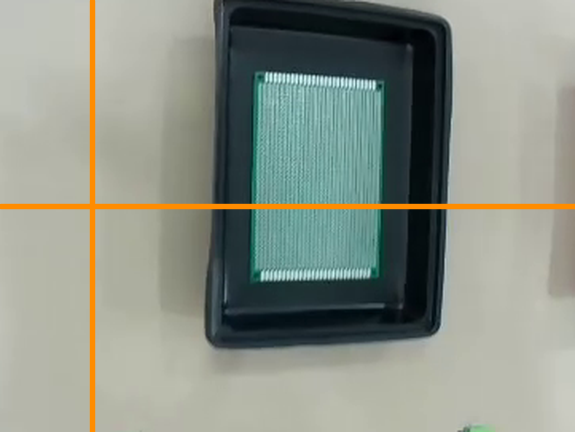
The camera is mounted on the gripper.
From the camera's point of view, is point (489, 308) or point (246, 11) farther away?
Point (489, 308) is the farther one.
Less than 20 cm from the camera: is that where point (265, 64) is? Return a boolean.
False
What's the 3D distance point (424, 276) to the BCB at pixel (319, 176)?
About 8.7 cm apart.
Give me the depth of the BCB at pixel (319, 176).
33.7 cm from the camera.
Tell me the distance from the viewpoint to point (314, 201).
About 33.7 cm from the camera.
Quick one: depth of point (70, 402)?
Maybe 30.9 cm.
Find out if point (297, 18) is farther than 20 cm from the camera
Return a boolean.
True
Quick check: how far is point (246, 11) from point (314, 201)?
11.6 cm
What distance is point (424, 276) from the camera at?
The camera is 33.5 cm from point (424, 276).
